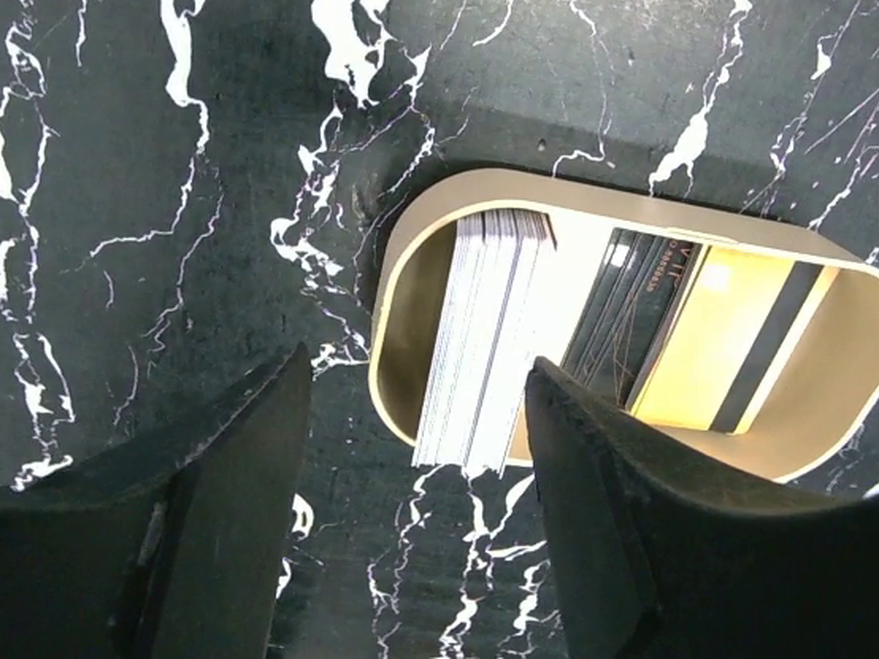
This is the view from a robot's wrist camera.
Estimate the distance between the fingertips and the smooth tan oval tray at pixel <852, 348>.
Estimated at 188 mm.
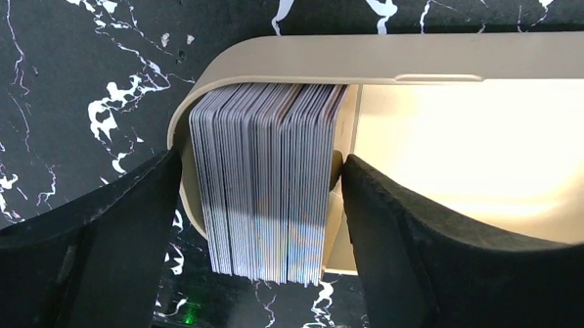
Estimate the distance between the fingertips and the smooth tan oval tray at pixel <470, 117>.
Estimated at 96 mm.
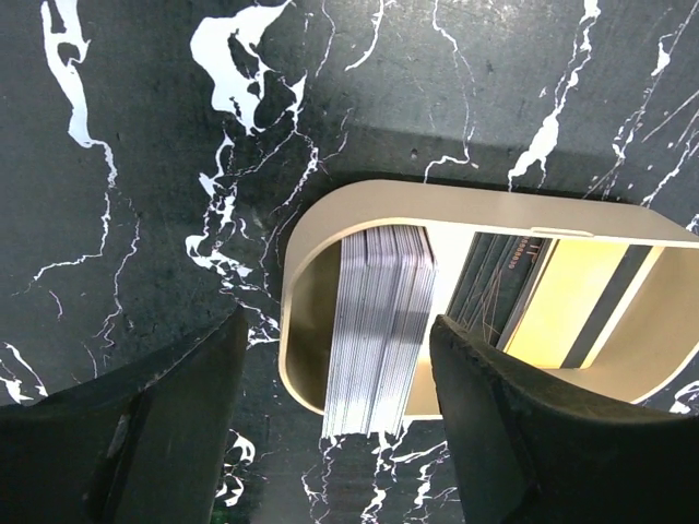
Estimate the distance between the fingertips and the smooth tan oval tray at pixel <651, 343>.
Estimated at 166 mm.
